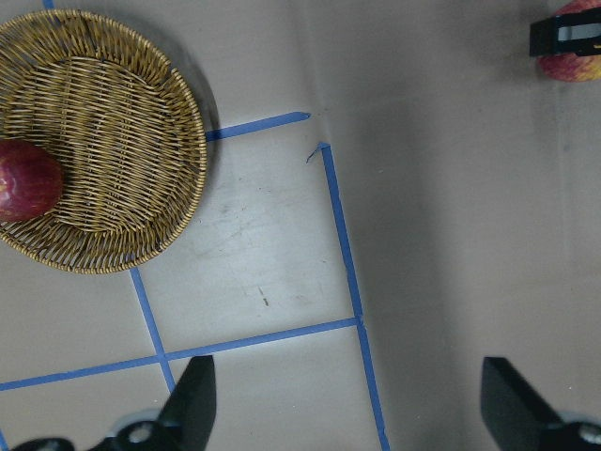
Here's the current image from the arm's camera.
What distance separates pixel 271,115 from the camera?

44.3 cm

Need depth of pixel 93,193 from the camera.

45.3 cm

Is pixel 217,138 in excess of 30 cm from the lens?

yes

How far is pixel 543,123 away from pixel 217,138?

33.5 cm

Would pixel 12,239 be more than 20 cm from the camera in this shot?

yes

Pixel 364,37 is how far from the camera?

42.6 cm

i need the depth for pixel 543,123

44.4 cm

